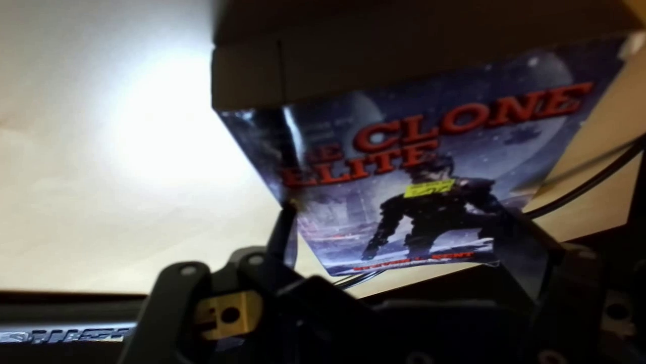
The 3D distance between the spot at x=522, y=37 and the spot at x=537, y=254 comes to 3.1 in.
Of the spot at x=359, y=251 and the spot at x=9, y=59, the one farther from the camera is the spot at x=359, y=251.
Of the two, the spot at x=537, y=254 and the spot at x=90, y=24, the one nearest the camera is the spot at x=90, y=24.
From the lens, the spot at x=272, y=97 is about 3.8 in away.
